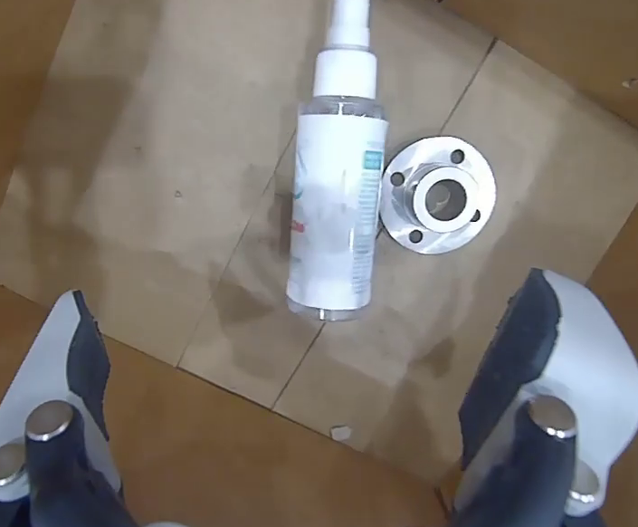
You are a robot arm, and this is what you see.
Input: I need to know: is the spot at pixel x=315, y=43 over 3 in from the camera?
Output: yes
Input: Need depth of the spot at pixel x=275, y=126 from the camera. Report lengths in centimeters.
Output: Looks like 20.3 cm.
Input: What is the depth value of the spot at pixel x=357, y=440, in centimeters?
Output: Looks like 24.5 cm.
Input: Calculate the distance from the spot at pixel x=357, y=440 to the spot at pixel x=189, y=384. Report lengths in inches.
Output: 3.9 in or so.
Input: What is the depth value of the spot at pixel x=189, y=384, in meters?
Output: About 0.224 m from the camera.
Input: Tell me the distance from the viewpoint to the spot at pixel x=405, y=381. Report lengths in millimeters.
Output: Roughly 238 mm from the viewpoint.
